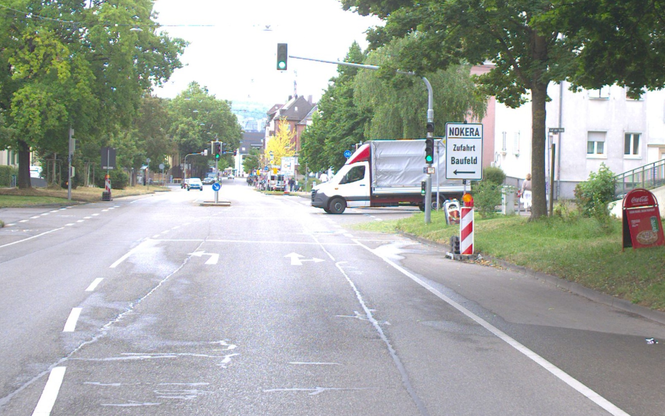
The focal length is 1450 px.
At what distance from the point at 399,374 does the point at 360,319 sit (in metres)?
5.15

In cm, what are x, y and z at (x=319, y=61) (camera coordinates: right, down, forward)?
(-43, -473, 4726)

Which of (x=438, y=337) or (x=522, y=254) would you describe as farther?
(x=522, y=254)

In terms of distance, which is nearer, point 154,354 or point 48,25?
point 154,354

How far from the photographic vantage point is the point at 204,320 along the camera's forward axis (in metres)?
17.2

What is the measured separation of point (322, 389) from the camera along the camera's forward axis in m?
11.3

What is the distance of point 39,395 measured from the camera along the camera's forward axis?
10854 mm

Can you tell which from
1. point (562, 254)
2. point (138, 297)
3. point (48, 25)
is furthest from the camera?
point (48, 25)

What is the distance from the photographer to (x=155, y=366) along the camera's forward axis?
12.7 m

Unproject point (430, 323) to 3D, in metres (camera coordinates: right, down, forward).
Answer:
(1.16, 1.36, 17.22)

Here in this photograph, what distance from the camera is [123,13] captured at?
69763 mm

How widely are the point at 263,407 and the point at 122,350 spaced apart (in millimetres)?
3839

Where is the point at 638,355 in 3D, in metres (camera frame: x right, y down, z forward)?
(2.91, 1.40, 13.81)

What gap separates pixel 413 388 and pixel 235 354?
271 centimetres

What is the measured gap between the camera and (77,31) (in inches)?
3018

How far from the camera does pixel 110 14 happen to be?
72.3 meters

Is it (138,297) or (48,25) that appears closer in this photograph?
(138,297)

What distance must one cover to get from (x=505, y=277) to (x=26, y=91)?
5199cm

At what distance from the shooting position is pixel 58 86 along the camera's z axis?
70444 millimetres

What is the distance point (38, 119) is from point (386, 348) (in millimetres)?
56921

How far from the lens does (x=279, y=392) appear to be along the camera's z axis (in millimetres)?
11143

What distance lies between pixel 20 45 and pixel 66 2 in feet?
31.3

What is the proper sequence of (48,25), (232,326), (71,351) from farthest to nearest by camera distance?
1. (48,25)
2. (232,326)
3. (71,351)
